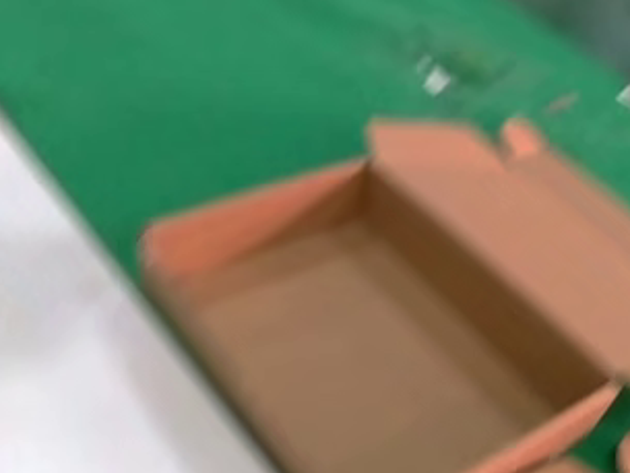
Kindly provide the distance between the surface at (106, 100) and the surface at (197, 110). Roughly 73 mm
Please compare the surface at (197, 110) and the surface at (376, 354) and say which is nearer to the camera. The surface at (376, 354)
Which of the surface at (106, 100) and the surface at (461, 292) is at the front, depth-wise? The surface at (461, 292)
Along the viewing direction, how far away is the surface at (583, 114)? Roughly 791 mm
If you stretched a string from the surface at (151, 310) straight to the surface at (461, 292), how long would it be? Roughly 204 mm
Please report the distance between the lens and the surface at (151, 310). Roughly 516 mm
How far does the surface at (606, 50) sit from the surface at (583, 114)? Roughly 2030 mm
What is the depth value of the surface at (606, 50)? Roughly 2634 mm
